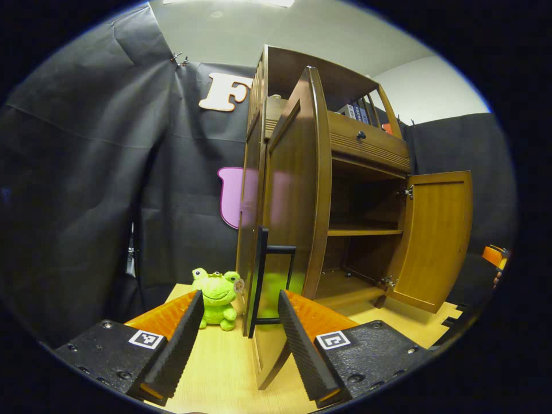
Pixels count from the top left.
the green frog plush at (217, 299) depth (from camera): 16.8 inches
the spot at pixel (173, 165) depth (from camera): 26.1 inches
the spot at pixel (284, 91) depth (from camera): 30.7 inches
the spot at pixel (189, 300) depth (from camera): 4.1 inches
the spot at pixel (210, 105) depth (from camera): 27.8 inches
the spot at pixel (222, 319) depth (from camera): 17.7 inches
